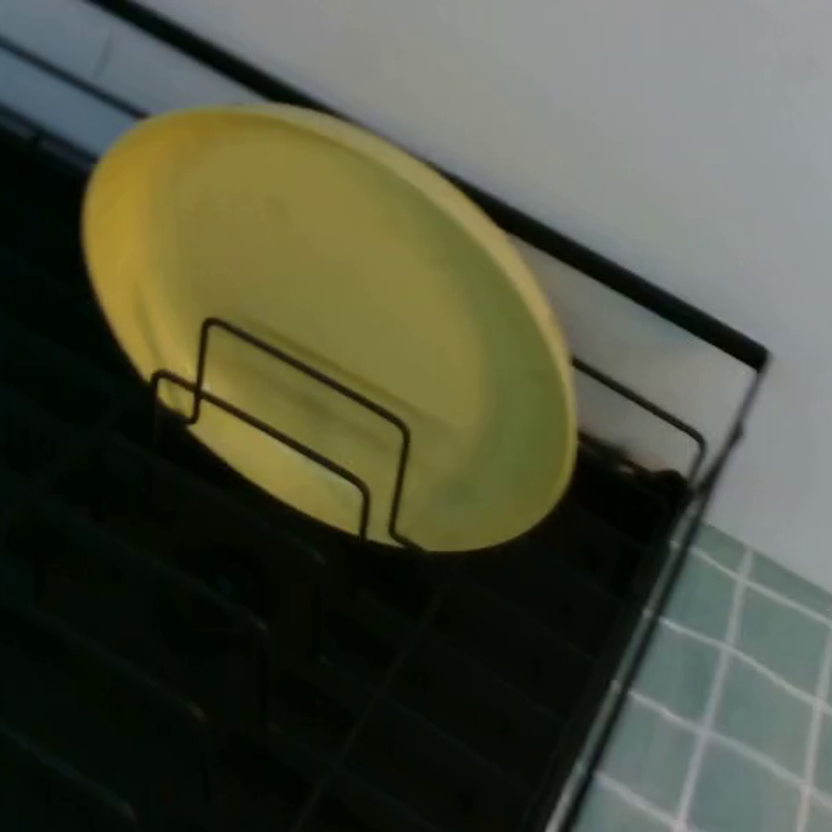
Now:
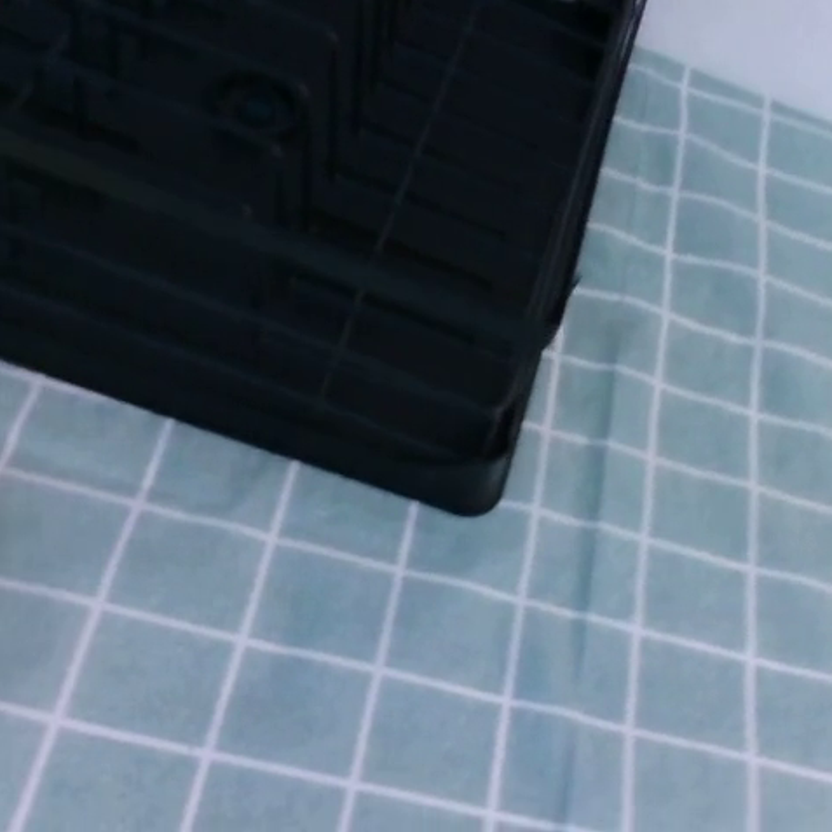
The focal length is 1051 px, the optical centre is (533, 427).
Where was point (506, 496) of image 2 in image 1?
out of view
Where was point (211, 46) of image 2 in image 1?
[184, 525]
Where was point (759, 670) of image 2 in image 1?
out of view
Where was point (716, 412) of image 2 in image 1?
out of view
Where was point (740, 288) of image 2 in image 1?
out of view
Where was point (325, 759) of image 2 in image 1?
out of view
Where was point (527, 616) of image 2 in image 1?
out of view
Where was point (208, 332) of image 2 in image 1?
out of view
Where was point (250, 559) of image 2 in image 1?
out of view
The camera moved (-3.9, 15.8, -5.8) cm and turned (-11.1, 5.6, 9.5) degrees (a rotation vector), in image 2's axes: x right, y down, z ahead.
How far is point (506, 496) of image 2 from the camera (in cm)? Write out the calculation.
Match in image 1: out of view, so can't triangulate
Estimated depth ≈ 43.3 cm
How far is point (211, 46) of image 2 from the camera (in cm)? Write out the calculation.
Match in image 1: (184, 525)
Lens distortion: small
Without the rotation = (184, 525) rotated by (11.1, -5.6, -9.5) degrees = (73, 388)
Parallax in y = 388 - 46 = 342 px
Pixels from centre = 388 - 427 = -39 px
Depth = (focal length * move down - pixels from centre * move ahead) / parallax = (1051 * 15.8 - (-39) * (-5.8)) / 342 = (16605.8 - 226.2) / 342 = 16379.6 / 342 = 47.9 cm
